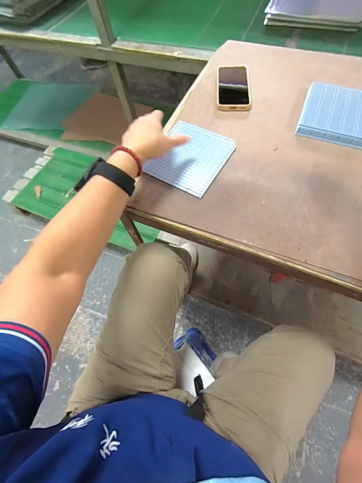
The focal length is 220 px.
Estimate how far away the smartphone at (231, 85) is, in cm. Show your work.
Edges: (234, 65), (234, 111)
True size across the line of sight ~ 11.2 cm
Apparent size = 111 - 65 = 46 px
Distance = focal length * true size / apparent size = 220 * 11.2 / 46 = 53.6 cm
